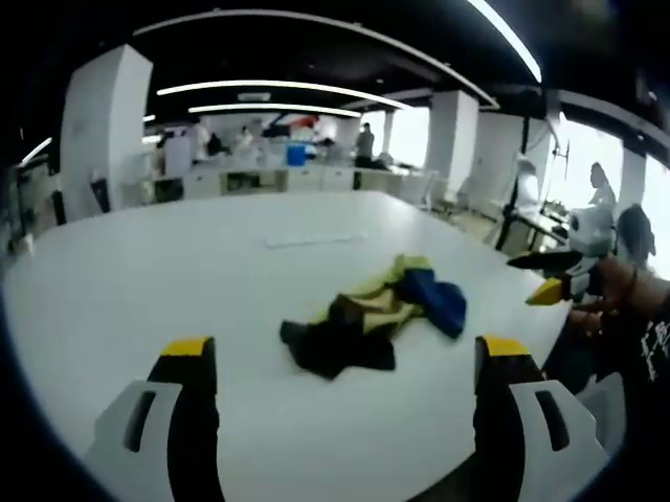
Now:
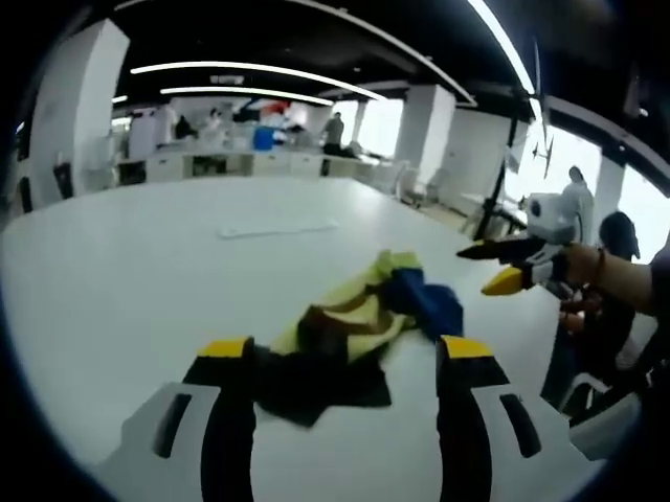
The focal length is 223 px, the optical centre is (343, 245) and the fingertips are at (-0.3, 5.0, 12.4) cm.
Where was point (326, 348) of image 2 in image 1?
[346, 319]
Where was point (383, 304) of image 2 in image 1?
[396, 296]
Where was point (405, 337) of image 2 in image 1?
[414, 322]
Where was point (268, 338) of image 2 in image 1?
[305, 318]
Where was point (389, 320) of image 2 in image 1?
[400, 307]
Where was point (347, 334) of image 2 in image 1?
[364, 311]
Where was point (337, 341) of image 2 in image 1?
[355, 315]
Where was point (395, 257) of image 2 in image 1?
[408, 260]
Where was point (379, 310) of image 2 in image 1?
[393, 300]
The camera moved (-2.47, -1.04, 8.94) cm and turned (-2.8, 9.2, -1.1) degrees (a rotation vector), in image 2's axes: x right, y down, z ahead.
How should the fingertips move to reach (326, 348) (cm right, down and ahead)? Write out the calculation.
In image 1: (346, 319)
Lens distortion: too large to triangulate
Estimated depth ~ 18.6 cm
Right of the camera ~ -1.5 cm
Down from the camera ~ 9.3 cm
Offset = (right, down, depth) - fingertips = (-1.5, 9.3, 18.6) - (-0.3, 5.0, 12.4) = (-1.2, 4.3, 6.2) cm
If I closed now, would that point be between the fingertips? no
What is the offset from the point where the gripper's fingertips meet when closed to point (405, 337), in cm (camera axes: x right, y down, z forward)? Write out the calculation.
In image 1: (414, 322)
Lens distortion: small
Without the rotation = (414, 322) rotated by (2.8, -9.2, 1.1) degrees = (374, 308)
Disparity in x = 374 - 405 = -31 px
Pixels from centre = 374 - 343 = 31 px
Depth = (focal length * move right - pixels from centre * move ahead) / disparity = (223 * (-2.47) - 31 * 8.94) / (-31) = (-550.81 - 277.14) / (-31) = -827.95 / (-31) = 26.7 cm
Right of the camera ~ 8.2 cm
Down from the camera ~ 12.0 cm
Offset = (right, down, depth) - fingertips = (8.2, 12.0, 26.7) - (-0.3, 5.0, 12.4) = (8.5, 7.0, 14.3) cm
If I closed now, would that point be between the fingertips? no
